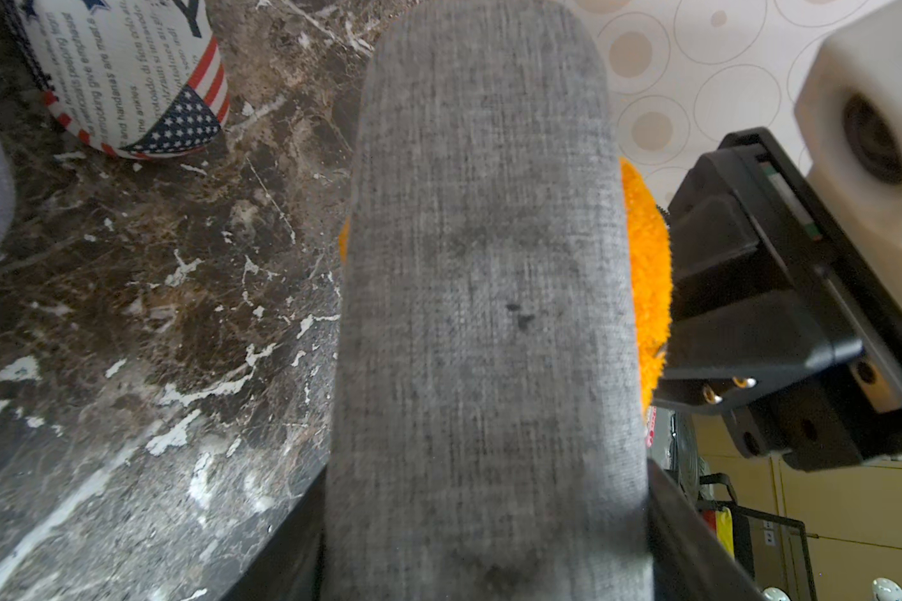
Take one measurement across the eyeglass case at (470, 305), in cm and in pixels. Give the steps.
Real size ≈ 5.6 cm
Opposite edges: (341, 305), (632, 305)
Size in the image = 632 − 341 = 291 px
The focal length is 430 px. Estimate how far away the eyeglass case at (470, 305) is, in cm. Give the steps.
Depth = focal length × real size / size in the image = 430 × 5.6 / 291 = 8.3 cm
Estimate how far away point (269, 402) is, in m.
0.202
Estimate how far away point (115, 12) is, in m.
0.143
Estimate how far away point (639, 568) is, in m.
0.072
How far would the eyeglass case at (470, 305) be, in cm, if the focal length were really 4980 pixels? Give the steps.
Depth = focal length × real size / size in the image = 4980 × 5.6 / 291 = 95.8 cm
